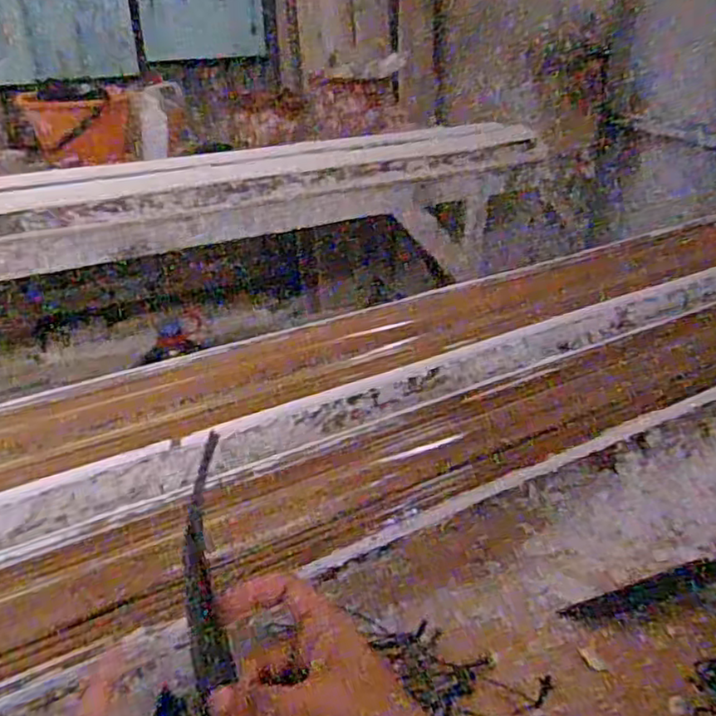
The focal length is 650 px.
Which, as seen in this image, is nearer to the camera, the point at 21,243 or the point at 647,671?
the point at 647,671

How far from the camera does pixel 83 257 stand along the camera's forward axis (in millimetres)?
1383

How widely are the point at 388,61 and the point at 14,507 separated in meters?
2.093

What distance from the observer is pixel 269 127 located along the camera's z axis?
1.864 metres

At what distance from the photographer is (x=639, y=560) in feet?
1.869

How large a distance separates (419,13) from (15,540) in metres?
2.282

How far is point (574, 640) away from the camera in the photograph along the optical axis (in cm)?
50.2

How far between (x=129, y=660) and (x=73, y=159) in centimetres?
148.6

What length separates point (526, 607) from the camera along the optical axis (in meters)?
0.527

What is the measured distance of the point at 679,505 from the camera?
631 mm

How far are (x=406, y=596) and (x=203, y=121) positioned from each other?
1660mm

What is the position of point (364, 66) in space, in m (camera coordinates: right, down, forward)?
(0.021, -1.038, 2.266)

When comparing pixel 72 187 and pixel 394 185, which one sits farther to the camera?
pixel 394 185

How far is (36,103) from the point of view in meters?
1.729

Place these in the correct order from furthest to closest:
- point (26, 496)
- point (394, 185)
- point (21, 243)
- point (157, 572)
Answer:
point (394, 185) > point (21, 243) > point (26, 496) > point (157, 572)

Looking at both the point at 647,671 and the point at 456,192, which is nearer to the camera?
the point at 647,671

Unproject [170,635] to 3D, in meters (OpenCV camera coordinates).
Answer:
(-0.133, 0.195, 0.473)

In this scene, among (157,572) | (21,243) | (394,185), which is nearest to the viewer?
(157,572)

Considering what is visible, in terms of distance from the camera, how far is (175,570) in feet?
1.686

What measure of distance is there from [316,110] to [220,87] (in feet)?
1.192

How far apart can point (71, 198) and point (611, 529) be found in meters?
1.209

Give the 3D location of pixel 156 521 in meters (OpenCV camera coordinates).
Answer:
(-0.163, 0.130, 0.531)

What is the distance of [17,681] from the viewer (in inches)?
17.75
